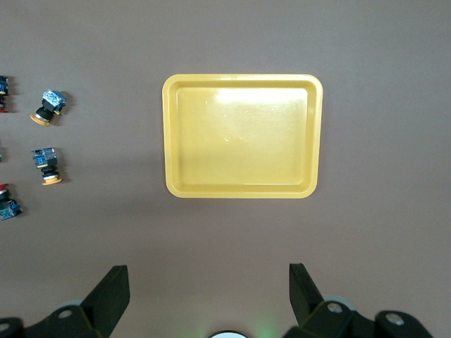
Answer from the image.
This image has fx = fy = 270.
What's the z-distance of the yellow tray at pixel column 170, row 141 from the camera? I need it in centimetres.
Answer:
58.6cm
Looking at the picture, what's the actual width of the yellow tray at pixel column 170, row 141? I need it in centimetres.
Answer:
33.5cm
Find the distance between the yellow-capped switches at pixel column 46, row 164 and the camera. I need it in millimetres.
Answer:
590mm
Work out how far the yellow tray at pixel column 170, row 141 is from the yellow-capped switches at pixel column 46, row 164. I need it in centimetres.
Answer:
27.6cm
